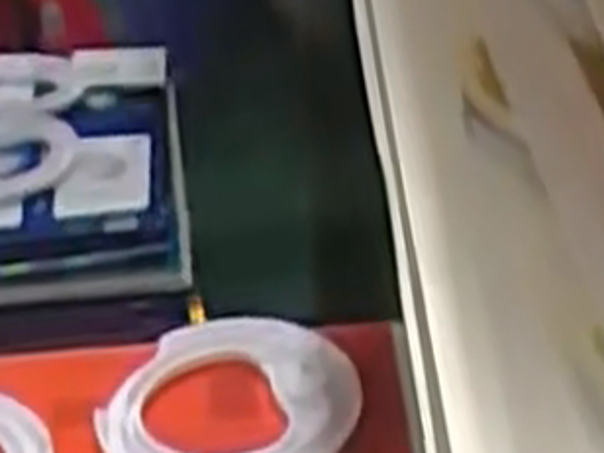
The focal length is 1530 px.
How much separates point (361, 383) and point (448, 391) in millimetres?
423

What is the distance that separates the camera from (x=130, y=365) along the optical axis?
0.836 meters

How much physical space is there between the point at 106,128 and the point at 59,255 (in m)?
0.160

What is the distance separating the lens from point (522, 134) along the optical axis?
1.359 feet

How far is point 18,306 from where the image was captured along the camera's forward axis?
146.7 cm

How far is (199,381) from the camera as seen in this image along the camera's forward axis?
82.7cm

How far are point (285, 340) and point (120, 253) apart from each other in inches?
26.63

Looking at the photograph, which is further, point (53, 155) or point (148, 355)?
point (53, 155)

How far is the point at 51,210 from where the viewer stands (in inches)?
57.38

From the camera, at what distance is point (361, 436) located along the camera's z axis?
0.755 metres

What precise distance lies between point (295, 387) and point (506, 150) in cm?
40.9

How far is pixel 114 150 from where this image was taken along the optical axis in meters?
1.500

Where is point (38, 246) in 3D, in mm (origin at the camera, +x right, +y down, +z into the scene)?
(-246, 19, 1468)

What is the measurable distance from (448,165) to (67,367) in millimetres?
460

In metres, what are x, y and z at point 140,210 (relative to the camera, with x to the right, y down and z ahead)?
(-0.151, -0.014, 1.464)

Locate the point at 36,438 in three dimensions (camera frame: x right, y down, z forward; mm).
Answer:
(-133, 107, 781)

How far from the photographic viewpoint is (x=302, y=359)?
2.693ft

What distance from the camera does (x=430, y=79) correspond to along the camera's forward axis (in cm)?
47.0

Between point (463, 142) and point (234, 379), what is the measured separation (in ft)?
1.364
